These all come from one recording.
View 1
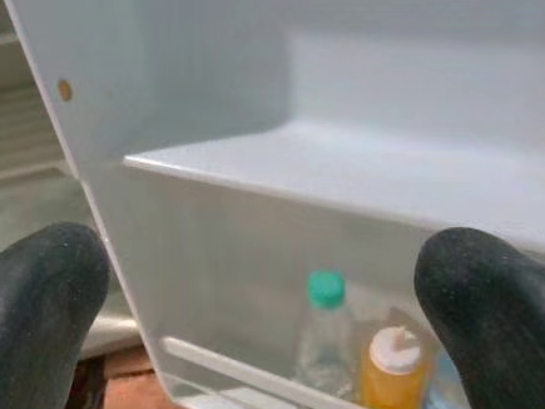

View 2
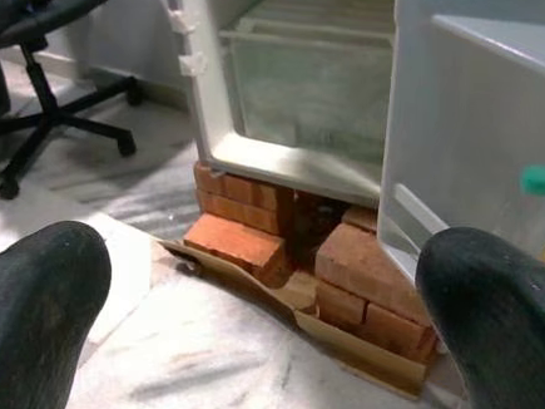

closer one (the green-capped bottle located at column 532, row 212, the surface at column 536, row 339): the surface at column 536, row 339
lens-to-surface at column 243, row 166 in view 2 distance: 94.3 centimetres
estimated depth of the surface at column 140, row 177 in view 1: 42.0 centimetres
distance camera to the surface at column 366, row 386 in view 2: 84.9 centimetres
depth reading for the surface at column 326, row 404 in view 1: 47.7 centimetres
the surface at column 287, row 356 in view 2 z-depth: 89.7 centimetres
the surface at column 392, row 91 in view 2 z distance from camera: 57.0 centimetres
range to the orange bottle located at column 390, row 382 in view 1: 42.9 centimetres
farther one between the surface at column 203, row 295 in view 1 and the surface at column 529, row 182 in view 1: the surface at column 203, row 295 in view 1
